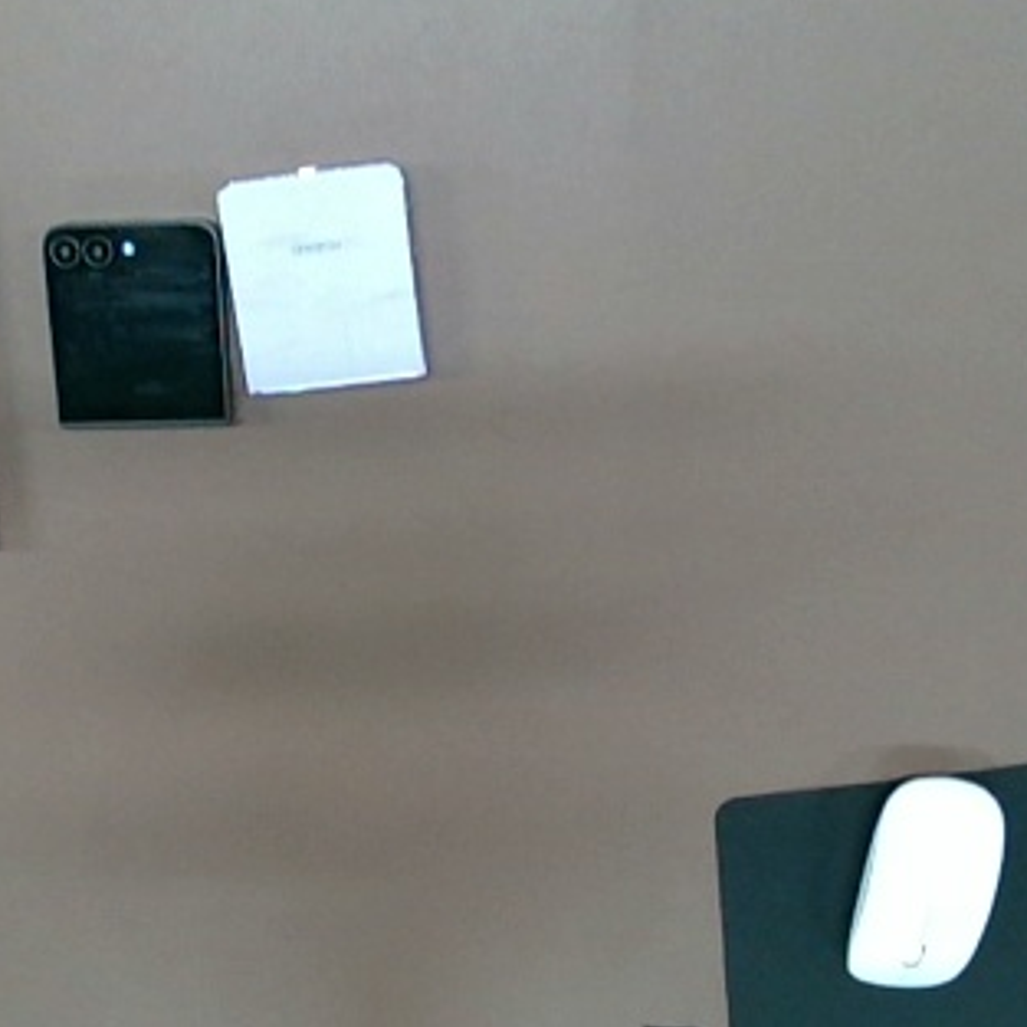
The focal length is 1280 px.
<question>How far from the camera would you say the small black phone at (142, 339) is, in cm?</question>
<answer>51.9</answer>
<question>will need to grip the small black phone at (142, 339), how wide is it
(Unit: cm)</question>
<answer>7.1</answer>
